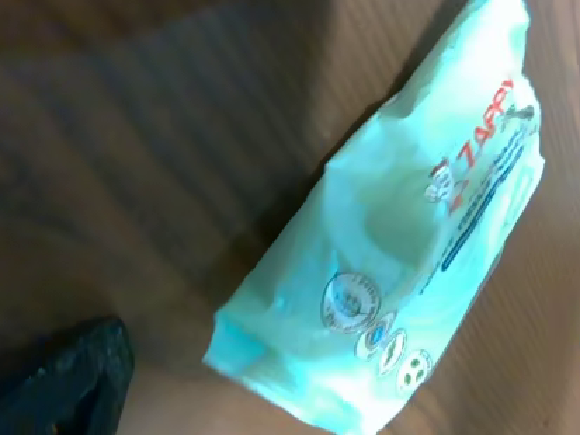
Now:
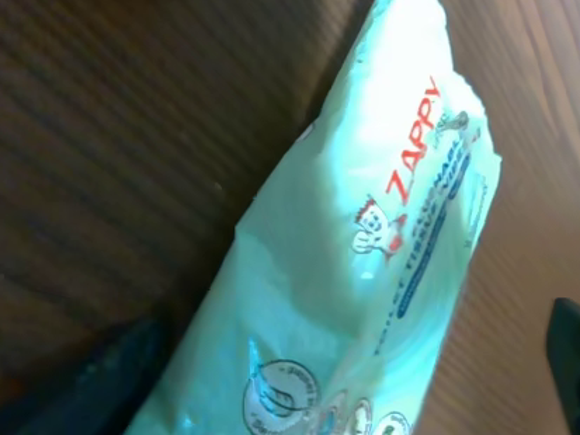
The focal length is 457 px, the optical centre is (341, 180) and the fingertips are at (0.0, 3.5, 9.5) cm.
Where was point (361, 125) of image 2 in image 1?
[446, 99]
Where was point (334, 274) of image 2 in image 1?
[405, 214]
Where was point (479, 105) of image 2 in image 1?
[537, 106]
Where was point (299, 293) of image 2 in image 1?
[374, 225]
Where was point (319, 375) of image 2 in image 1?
[382, 291]
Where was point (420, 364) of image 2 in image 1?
[450, 317]
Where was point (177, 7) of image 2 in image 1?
out of view
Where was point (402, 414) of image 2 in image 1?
[428, 353]
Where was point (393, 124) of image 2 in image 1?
[472, 103]
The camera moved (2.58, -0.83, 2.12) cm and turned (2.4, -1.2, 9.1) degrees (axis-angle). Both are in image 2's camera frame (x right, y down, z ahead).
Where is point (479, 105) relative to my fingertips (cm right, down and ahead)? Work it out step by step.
Same point in image 1: (537, 106)
Lens distortion: small
With the camera's turn undone = (537, 106) rotated by (-2.4, 1.2, -9.1) degrees = (534, 94)
Parallax in x = 534 - 479 = 55 px
Pixels from centre = 534 - 341 = 193 px
Depth = (focal length × move right - pixels from centre × move ahead) / parallax = (457 × 2.58 - 193 × 2.12) / 55 = (1179.06 - 409.16) / 55 = 769.9 / 55 = 14.0 cm
Right of the camera = (x - centre x) × depth / focal length = (479 - 341) × 14.0 / 457 = 4.2 cm
Down from the camera = (y - centre y) × depth / focal length = (105 - 180) × 14.0 / 457 = -2.3 cm
Offset = (right, down, depth) - fingertips = (4.2, -2.3, 14.0) - (0.0, 3.5, 9.5) = (4.2, -5.8, 4.5) cm
Between the fingers? no
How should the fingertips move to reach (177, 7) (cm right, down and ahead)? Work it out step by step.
Same point in image 1: out of view, so can't triangulate
Depth by eye ≈ 9.7 cm
Right of the camera = (x - centre x) × depth / focal length = (177 - 341) × 9.7 / 457 = -3.5 cm
Down from the camera = (y - centre y) × depth / focal length = (7 - 180) × 9.7 / 457 = -3.7 cm
Offset = (right, down, depth) - fingertips = (-3.5, -3.7, 9.7) - (0.0, 3.5, 9.5) = (-3.5, -7.2, 0.2) cm
Between the fingers? no
